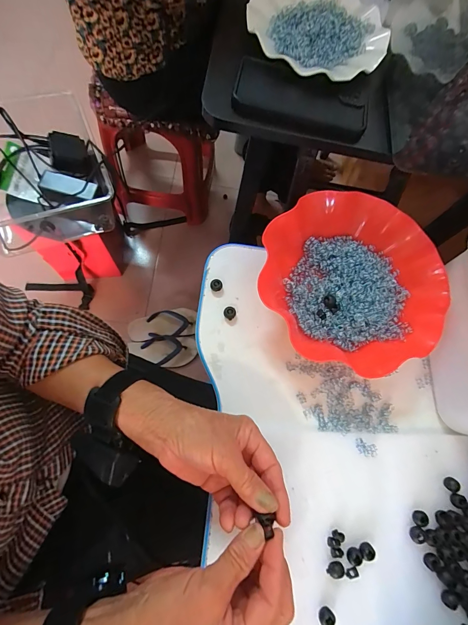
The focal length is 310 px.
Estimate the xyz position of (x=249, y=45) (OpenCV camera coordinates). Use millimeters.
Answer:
(19, -327, 379)

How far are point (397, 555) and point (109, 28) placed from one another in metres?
0.884

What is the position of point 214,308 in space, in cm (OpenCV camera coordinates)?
(-2.5, -0.5, 39.8)

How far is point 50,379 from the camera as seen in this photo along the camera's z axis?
30.4cm

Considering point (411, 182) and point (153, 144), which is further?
point (153, 144)

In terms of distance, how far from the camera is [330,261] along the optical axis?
1.363 ft

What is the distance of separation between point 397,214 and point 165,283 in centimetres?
82.6

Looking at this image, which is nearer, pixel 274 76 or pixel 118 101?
pixel 274 76

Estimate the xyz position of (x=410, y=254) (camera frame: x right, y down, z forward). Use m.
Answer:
(0.226, -0.075, 0.397)

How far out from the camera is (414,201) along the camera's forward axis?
0.546 metres

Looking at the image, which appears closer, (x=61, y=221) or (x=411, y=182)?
(x=411, y=182)

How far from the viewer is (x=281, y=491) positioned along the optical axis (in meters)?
0.272

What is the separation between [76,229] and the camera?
0.759 m

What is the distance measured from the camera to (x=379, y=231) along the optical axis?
41.5 cm

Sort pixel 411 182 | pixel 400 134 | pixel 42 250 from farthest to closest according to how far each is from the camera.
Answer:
1. pixel 42 250
2. pixel 411 182
3. pixel 400 134

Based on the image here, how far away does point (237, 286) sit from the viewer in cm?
41.1

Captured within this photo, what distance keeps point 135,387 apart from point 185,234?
933 mm

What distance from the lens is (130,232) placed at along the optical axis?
1114mm

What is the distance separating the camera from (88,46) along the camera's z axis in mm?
587

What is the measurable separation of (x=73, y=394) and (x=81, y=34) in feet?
2.261

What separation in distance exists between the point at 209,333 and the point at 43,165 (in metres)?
0.675

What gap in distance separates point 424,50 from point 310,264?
30.2 cm

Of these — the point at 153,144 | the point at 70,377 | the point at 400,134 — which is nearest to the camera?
the point at 70,377
